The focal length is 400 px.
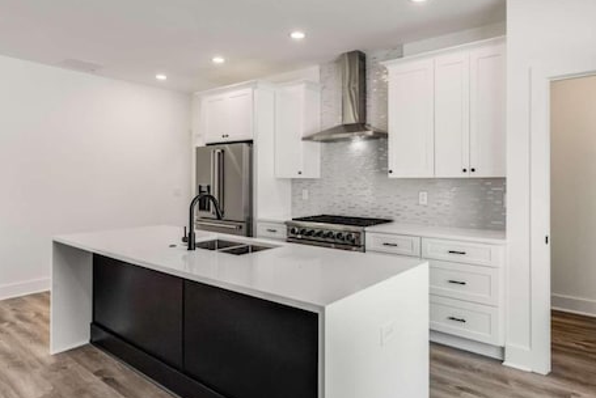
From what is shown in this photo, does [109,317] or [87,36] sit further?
[87,36]

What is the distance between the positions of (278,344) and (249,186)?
2.89 metres

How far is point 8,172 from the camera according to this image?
4561mm

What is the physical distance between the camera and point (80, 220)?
5.17m

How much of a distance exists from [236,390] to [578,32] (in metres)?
2.98

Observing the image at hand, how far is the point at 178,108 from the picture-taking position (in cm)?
621

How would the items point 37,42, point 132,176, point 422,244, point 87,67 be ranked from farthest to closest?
point 132,176 > point 87,67 > point 37,42 > point 422,244

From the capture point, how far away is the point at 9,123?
4544 mm

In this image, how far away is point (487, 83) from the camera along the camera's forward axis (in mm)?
3076

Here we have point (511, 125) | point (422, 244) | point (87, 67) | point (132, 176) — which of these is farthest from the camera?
point (132, 176)

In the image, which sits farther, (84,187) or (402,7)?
(84,187)

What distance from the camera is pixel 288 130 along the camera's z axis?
4.66 m

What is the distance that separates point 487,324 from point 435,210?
3.93ft

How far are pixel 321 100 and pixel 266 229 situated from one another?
165 centimetres

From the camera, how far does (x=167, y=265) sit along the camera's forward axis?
214 centimetres

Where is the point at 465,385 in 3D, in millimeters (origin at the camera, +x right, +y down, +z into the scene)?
(1073, 1186, 2564)

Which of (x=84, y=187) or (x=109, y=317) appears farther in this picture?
(x=84, y=187)

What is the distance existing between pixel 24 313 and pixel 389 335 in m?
3.88

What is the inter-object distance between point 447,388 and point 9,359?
3.06 m

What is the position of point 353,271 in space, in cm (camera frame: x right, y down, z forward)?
(27, 34, 192)

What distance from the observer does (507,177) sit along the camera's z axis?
2.76m

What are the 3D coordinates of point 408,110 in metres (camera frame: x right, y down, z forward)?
(1.00, -0.81, 3.56)

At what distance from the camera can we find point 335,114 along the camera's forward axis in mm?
4528
